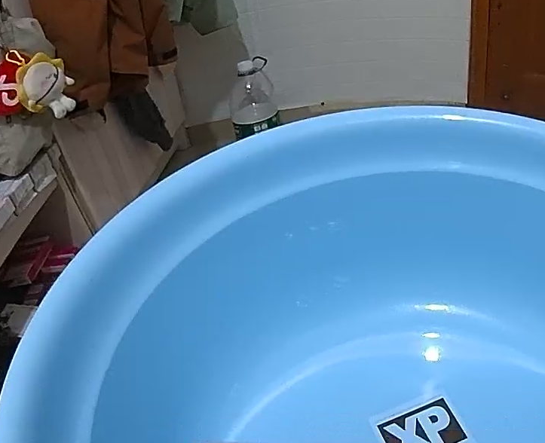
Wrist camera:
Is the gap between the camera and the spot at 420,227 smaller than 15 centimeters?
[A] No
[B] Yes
[A]
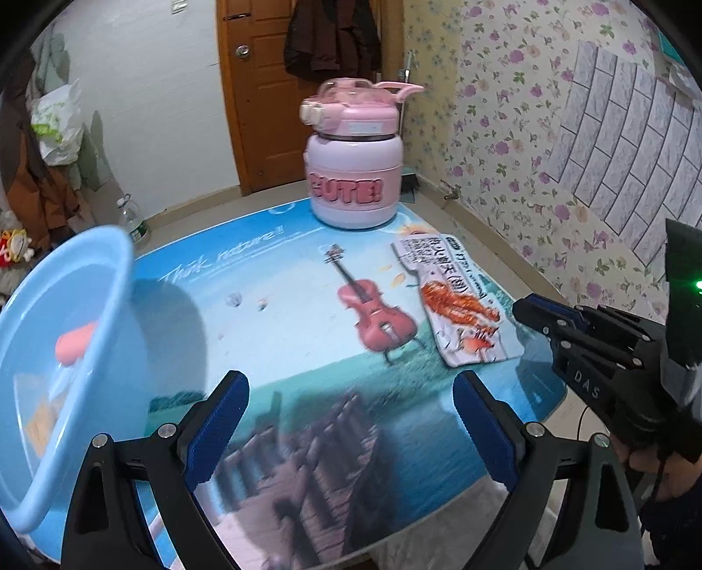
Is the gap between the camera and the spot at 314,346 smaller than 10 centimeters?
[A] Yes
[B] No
[B]
